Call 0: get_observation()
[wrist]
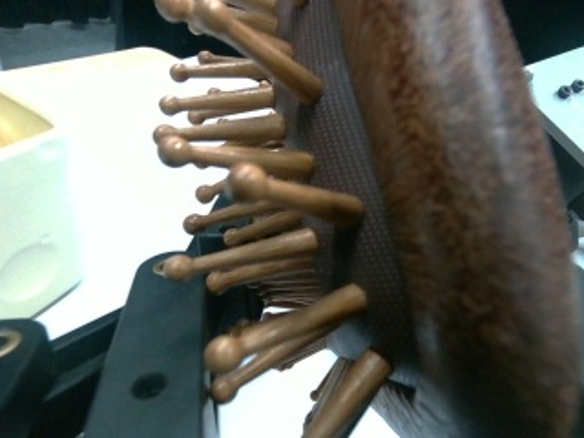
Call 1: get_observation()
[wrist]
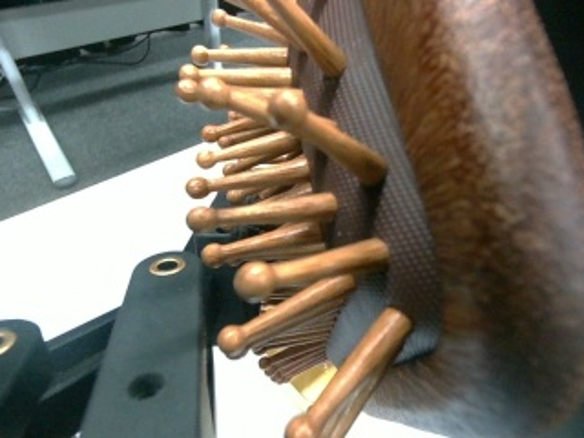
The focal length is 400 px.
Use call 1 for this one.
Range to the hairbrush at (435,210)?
approximately 0.054 meters

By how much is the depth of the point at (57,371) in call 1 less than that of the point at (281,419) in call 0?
0.149 meters

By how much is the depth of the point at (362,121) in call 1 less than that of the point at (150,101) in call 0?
0.391 meters

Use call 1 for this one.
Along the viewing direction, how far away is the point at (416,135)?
approximately 0.056 meters

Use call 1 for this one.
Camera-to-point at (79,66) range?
approximately 1.862 meters

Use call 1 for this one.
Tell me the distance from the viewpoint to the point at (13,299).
approximately 0.304 meters

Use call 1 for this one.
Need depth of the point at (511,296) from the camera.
approximately 0.047 meters

